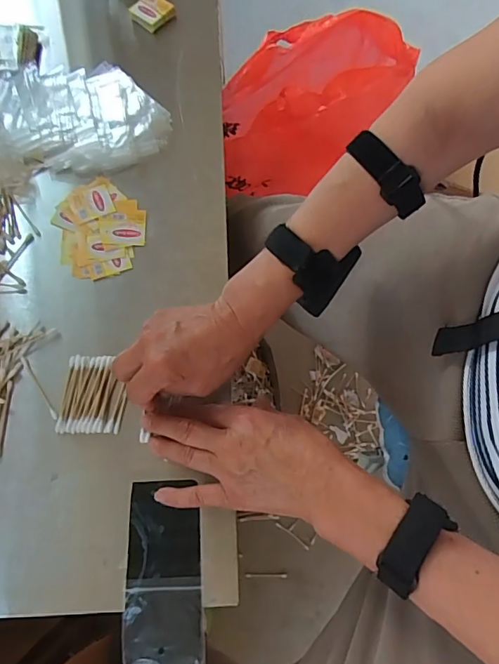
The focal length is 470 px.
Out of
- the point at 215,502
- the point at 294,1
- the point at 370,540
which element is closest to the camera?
the point at 370,540

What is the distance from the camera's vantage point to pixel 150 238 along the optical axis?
504mm

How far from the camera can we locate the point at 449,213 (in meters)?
0.457

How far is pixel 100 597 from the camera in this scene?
393mm

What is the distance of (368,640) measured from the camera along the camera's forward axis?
1.194 ft

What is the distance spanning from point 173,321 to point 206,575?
0.216 m

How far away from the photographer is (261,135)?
86.9cm

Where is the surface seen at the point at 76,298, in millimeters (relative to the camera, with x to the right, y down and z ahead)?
(-174, -34, 477)

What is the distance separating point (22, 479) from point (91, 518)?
72 mm

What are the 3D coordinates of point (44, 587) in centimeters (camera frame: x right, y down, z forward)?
(-17.1, 21.3, 39.6)

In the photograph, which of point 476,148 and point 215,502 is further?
point 215,502

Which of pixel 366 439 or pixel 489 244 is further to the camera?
pixel 366 439

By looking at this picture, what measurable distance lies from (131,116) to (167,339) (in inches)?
11.80

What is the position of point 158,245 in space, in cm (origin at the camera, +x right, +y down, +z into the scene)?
(-9.6, -9.2, 50.3)

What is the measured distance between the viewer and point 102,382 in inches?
17.60

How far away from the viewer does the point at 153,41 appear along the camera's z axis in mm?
589

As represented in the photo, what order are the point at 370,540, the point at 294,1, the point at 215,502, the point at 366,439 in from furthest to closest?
the point at 294,1, the point at 366,439, the point at 215,502, the point at 370,540

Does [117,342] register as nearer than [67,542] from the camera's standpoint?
No

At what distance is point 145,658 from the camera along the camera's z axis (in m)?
0.377

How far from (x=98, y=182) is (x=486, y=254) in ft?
1.308

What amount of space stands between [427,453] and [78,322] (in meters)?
0.344

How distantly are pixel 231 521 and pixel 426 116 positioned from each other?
1.162 feet

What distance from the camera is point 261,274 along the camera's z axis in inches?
14.68
